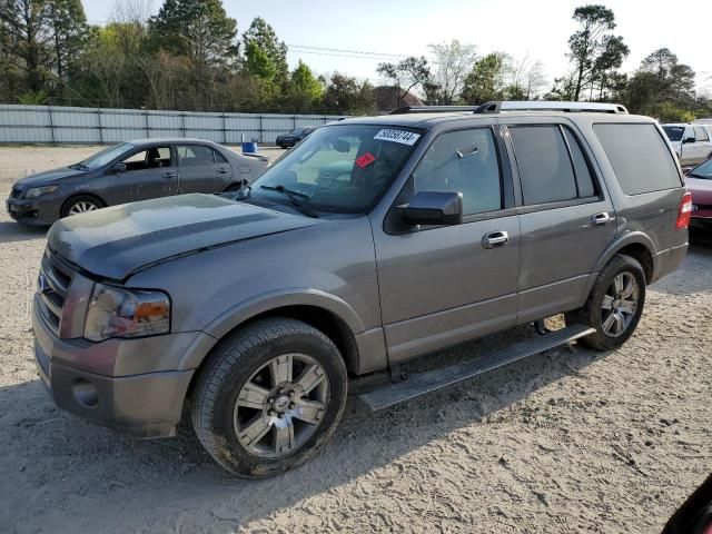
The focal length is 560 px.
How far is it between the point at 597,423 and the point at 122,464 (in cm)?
292

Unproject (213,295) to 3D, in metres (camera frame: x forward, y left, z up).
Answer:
(2.68, 0.68, -0.14)

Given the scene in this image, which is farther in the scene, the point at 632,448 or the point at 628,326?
the point at 628,326

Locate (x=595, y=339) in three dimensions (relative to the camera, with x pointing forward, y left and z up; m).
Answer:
(4.58, -1.96, -0.60)

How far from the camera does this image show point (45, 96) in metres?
47.3

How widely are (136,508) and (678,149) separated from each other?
20.0 metres

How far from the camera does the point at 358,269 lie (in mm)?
3104

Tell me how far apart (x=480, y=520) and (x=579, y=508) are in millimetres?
523

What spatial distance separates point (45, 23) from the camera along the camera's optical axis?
5169cm

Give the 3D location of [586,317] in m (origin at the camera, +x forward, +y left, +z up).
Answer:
(4.52, -1.86, -0.41)

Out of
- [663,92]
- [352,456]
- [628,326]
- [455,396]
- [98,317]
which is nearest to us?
[98,317]

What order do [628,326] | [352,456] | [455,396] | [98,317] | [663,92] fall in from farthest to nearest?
[663,92] → [628,326] → [455,396] → [352,456] → [98,317]

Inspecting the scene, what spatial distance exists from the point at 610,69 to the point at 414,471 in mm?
67533

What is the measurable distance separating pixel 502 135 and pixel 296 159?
1.47 metres

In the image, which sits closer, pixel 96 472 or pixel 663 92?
pixel 96 472

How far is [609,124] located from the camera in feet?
15.1

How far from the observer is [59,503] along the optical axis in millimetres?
2807

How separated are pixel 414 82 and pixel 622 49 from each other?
2299 cm

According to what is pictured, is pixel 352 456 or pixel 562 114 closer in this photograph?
pixel 352 456

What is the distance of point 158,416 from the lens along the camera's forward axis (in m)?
2.68

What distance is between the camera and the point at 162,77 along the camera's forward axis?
48375mm

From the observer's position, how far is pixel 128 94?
1941 inches

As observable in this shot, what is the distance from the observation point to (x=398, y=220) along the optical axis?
3.26 m
